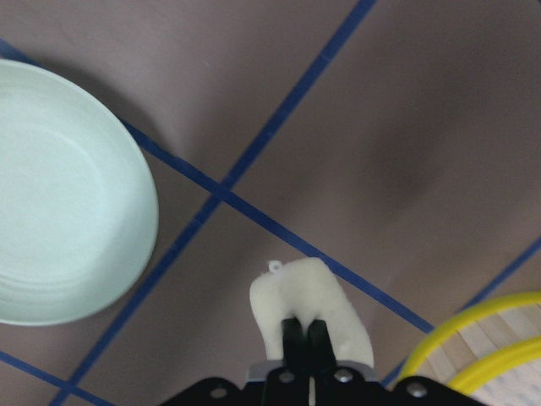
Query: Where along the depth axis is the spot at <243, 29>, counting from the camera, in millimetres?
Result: approximately 260 millimetres
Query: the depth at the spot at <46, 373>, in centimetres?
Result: approximately 35.3 centimetres
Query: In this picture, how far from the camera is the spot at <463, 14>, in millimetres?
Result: approximately 262 millimetres
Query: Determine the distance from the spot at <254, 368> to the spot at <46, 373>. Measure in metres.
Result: approximately 0.320 metres
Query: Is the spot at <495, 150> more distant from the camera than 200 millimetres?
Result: yep
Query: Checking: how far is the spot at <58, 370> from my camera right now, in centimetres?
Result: approximately 35.3 centimetres
